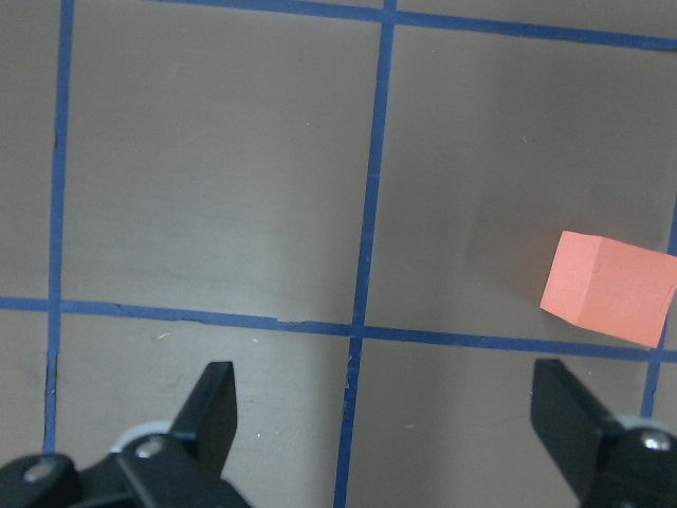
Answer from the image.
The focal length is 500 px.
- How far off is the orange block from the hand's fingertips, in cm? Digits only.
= 23.5
